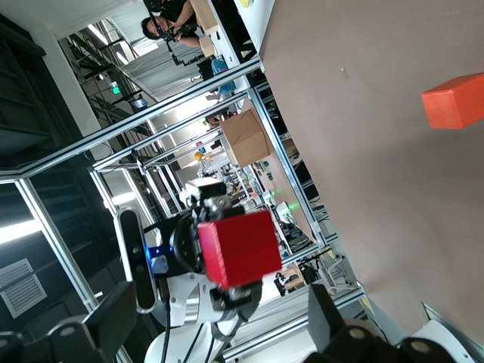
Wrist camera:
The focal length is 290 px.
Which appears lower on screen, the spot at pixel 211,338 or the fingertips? the spot at pixel 211,338
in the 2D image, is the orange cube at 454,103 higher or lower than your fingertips higher
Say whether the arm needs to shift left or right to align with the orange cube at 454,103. right
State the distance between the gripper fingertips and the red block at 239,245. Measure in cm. 3.4 centimeters
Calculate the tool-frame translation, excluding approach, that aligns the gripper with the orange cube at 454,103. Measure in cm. right: 25.3 centimeters; up: 12.9 centimeters
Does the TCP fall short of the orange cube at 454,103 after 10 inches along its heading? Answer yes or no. no
